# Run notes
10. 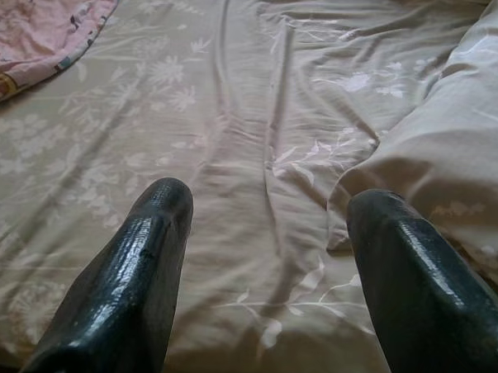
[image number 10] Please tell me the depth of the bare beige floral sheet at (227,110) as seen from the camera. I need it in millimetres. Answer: around 603 millimeters
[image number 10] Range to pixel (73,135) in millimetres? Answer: around 616 millimeters
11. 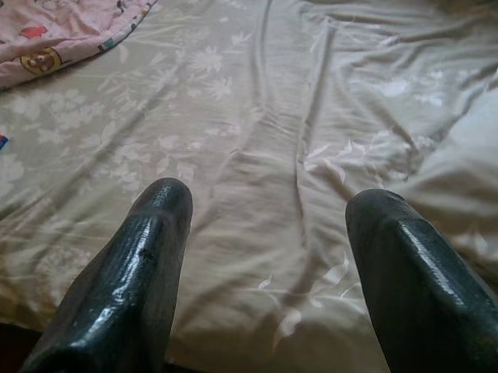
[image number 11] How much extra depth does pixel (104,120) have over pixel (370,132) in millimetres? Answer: around 82 millimeters
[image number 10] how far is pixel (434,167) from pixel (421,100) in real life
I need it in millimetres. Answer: around 242 millimeters
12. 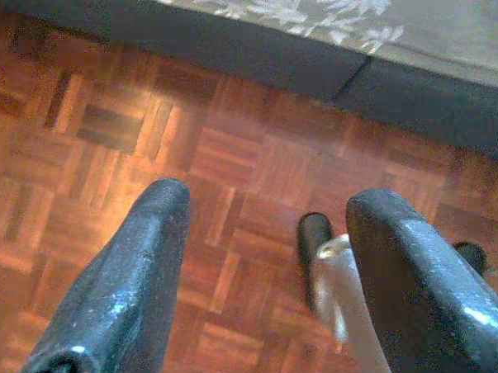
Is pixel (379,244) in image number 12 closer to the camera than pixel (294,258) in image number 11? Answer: yes
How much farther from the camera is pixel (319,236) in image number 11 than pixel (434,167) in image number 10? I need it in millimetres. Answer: 59 millimeters
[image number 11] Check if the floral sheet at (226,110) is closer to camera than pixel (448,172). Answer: no
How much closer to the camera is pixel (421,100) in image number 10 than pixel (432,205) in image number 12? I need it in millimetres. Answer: 130 millimeters
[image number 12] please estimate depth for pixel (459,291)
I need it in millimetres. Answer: around 59 millimeters
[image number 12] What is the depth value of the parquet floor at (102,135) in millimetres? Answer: around 688 millimeters
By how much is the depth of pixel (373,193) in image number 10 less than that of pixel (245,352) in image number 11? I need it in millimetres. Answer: 304 millimeters
